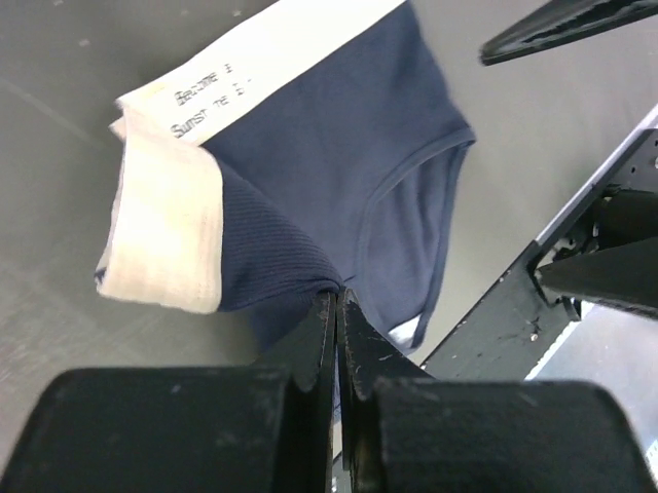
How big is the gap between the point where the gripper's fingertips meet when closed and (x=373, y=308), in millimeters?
136

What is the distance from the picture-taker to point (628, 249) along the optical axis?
0.516 feet

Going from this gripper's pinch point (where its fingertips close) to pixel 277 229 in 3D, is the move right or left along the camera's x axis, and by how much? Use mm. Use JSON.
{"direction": "left", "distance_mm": 22}

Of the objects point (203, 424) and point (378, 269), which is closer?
point (203, 424)

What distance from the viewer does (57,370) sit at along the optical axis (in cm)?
20.3

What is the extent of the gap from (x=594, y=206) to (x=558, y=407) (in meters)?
0.40

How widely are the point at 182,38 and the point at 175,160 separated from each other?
9.1cm

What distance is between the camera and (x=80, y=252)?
19.4 centimetres

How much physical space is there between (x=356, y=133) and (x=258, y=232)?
12.7 centimetres

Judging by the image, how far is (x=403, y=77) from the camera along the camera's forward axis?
24.6cm

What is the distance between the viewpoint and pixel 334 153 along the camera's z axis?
243 mm

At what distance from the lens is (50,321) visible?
0.643ft

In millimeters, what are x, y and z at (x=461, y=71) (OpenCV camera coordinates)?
(86, -120, 272)

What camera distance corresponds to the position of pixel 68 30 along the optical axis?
0.17m

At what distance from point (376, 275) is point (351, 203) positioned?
57 mm

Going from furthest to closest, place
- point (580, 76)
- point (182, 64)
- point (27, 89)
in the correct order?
point (580, 76) → point (182, 64) → point (27, 89)

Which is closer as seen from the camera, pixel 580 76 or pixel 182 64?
pixel 182 64

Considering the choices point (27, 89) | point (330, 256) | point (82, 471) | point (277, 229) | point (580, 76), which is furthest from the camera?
point (580, 76)

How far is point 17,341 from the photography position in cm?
19.2

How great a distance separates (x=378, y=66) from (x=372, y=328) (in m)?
0.19

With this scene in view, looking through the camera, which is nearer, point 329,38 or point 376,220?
point 329,38

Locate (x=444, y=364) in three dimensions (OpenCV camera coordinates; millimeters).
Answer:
(92, 98, 335)

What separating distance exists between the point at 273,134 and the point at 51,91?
10.3 cm

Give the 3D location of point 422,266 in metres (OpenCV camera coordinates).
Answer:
(0.065, 0.014, 0.297)

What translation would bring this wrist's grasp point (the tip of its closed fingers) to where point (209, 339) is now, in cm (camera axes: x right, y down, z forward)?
(-7.5, 3.5, 8.7)

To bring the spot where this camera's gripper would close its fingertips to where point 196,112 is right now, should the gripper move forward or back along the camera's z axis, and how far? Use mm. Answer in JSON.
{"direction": "forward", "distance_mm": 48}

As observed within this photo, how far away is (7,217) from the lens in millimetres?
178
